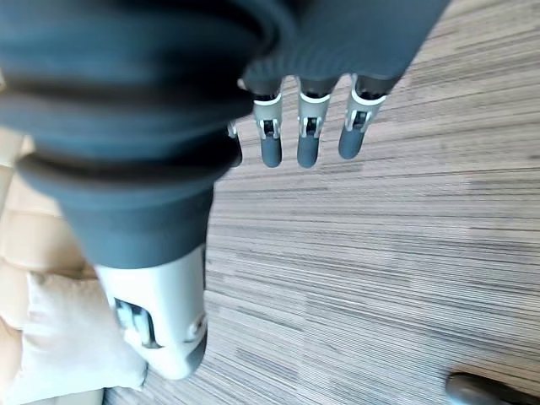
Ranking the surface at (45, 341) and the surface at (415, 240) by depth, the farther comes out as the surface at (45, 341).
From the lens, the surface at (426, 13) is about 2.1 inches away.
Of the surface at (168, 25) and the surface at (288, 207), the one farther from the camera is the surface at (288, 207).
